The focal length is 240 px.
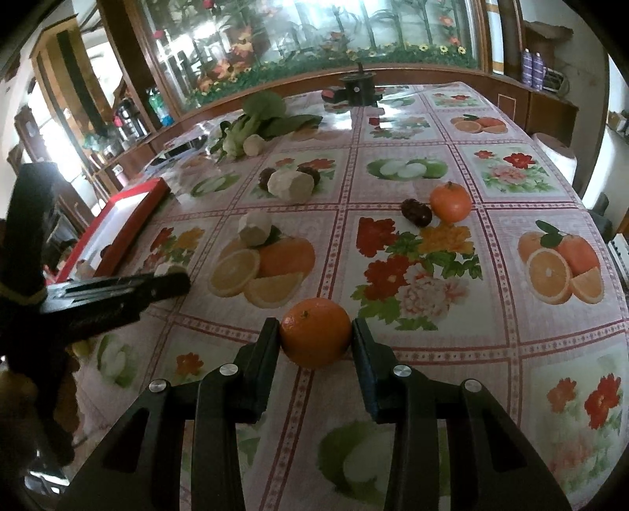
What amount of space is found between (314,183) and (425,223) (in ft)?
0.378

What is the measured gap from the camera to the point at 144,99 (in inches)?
39.46

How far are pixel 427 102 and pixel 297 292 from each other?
408 millimetres

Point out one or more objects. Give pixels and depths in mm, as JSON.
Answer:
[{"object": "orange", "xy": [315, 332], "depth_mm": 100}, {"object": "dark date", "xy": [417, 210], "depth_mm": 163}]

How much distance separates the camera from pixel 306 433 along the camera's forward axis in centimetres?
10.4

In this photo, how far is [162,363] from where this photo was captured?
0.481ft

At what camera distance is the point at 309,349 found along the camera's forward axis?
0.327 ft

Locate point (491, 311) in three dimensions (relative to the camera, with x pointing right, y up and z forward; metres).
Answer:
(0.108, -0.030, 0.114)

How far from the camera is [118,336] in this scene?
172mm

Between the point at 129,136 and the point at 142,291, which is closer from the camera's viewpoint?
the point at 142,291

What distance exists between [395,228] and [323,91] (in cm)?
41.6

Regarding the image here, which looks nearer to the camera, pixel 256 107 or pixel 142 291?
pixel 142 291

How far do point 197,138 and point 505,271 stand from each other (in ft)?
1.985

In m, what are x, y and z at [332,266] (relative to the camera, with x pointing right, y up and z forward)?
(0.014, -0.003, 0.167)

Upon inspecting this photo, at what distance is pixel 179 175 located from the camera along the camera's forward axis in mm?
369

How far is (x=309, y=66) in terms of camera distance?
0.921 m

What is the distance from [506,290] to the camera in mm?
117

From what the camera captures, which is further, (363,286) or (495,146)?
(495,146)
